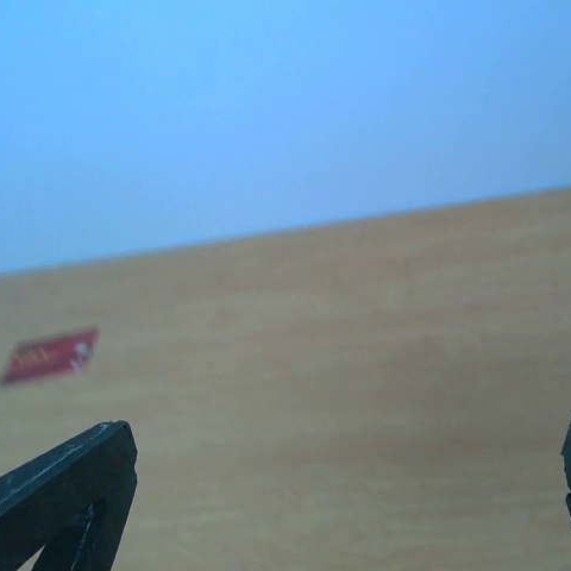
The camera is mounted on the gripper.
wondering how long the red credit card is
Answer in cm. Digits only. 8.5
